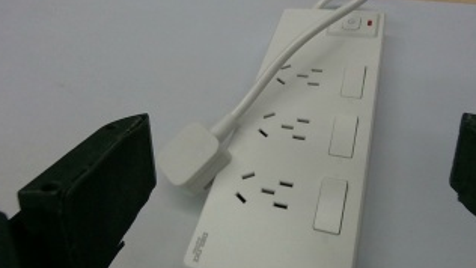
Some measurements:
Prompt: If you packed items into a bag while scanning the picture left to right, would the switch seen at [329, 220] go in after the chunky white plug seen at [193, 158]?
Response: Yes.

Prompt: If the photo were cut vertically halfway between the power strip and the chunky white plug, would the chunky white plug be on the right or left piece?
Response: Left.

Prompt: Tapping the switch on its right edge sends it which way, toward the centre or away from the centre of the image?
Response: Toward the centre.

